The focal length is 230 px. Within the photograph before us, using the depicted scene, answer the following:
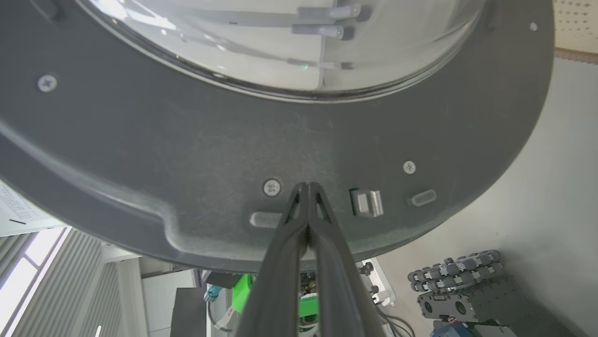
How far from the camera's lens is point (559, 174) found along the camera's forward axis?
1.177 ft

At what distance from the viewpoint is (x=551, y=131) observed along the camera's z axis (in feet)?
1.23
